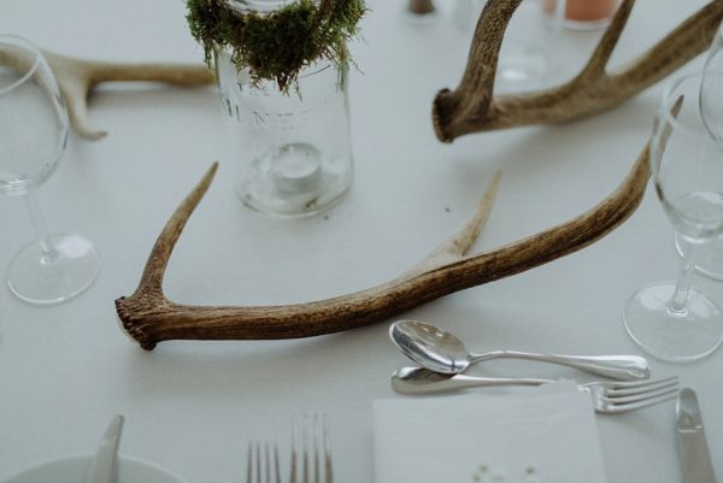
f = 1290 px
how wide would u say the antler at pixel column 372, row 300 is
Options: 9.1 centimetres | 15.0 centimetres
15.0 centimetres
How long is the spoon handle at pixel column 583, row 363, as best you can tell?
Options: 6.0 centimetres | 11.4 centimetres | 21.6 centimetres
11.4 centimetres
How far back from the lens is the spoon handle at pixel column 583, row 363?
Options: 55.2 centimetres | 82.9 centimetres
82.9 centimetres
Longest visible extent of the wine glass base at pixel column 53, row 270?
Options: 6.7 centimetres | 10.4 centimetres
6.7 centimetres
